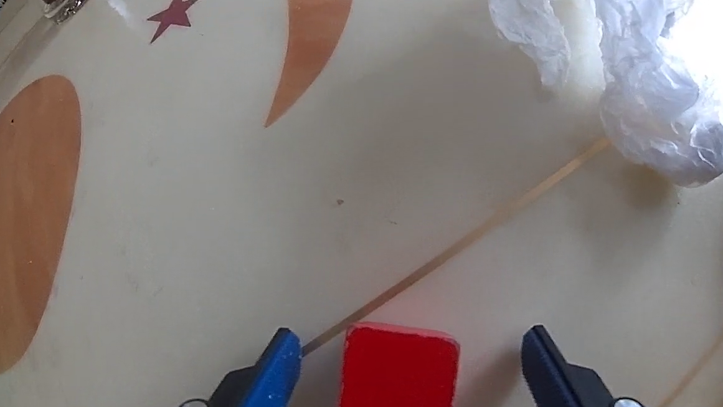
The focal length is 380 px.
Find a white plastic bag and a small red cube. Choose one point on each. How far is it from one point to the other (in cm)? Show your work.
White plastic bag: at (664, 123), depth ~ 10.7 cm
Small red cube: at (398, 373), depth ~ 9.1 cm
Gap across the image ~ 11.6 cm
Depth gap = 10.7 - 9.1 = 1.6 cm
Distance = sqrt(gap across the image**2 + depth gap**2) = sqrt(11.6**2 + 1.6**2) = 11.7 cm
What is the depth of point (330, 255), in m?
0.13
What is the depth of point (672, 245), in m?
0.13
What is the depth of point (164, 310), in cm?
12.4
